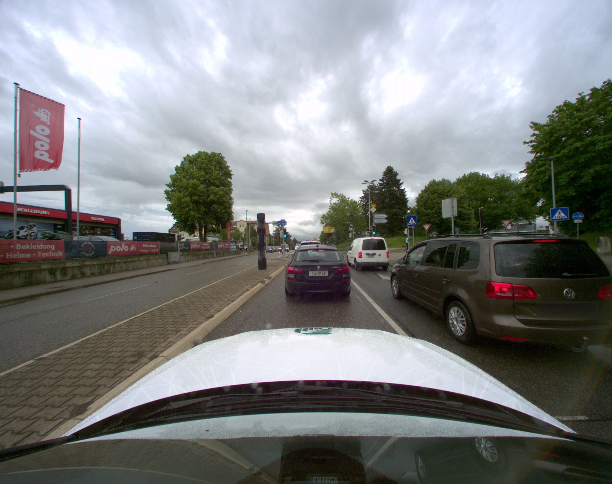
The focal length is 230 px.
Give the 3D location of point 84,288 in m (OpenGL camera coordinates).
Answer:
(-9.76, -2.04, -9.91)

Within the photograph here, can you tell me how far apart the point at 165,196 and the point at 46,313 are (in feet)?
127

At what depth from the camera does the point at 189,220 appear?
3488 cm

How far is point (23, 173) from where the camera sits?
10.6 meters

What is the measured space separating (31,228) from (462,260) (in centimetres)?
3791

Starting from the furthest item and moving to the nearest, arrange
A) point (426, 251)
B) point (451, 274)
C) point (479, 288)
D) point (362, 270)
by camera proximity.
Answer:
1. point (362, 270)
2. point (426, 251)
3. point (451, 274)
4. point (479, 288)

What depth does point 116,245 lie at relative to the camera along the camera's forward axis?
15.1 metres

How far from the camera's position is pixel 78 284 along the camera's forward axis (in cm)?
1063

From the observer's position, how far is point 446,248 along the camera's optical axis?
13.1 ft

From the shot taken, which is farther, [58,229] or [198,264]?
[58,229]

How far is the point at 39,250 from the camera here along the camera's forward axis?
10.7 metres

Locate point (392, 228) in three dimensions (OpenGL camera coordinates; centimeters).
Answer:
(2157, 323, -5982)

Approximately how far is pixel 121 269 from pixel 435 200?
177 feet

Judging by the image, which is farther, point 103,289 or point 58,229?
point 58,229

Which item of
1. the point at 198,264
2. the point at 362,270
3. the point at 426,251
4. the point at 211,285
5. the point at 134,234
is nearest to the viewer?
the point at 426,251

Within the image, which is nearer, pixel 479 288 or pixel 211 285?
pixel 479 288

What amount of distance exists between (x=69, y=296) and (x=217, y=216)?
3149 centimetres

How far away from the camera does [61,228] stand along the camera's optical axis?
27.0 m

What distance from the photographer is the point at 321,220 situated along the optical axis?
191ft

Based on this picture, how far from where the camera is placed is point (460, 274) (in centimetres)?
341

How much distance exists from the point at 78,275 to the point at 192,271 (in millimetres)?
5448

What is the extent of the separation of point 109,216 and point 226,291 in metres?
38.3

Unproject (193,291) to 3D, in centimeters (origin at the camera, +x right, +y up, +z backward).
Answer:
(-387, -167, -759)
